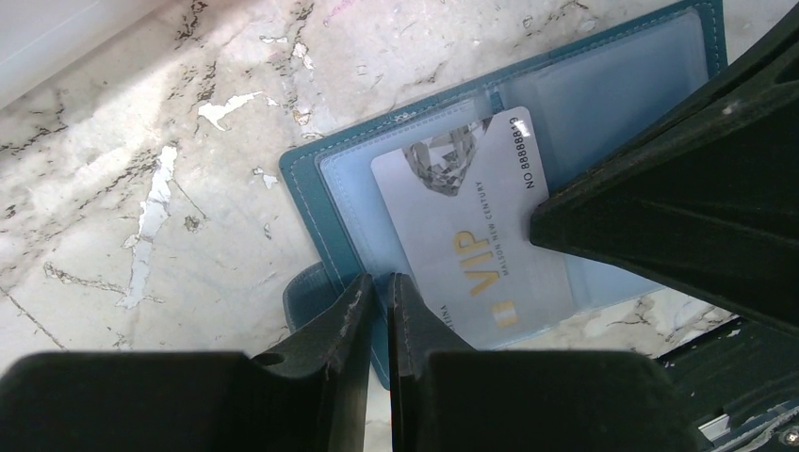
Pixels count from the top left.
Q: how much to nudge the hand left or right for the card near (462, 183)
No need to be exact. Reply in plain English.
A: Just about 3 cm right.
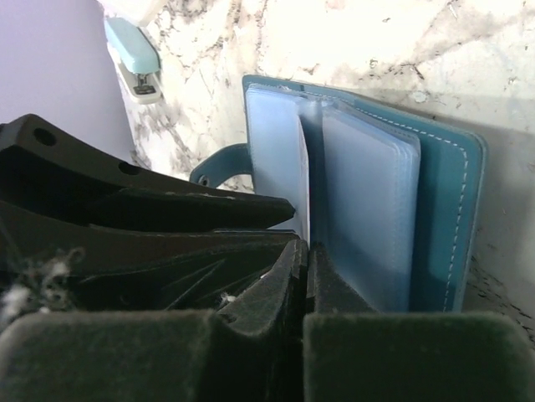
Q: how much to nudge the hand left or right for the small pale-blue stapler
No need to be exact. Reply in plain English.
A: Just about 17 cm left.
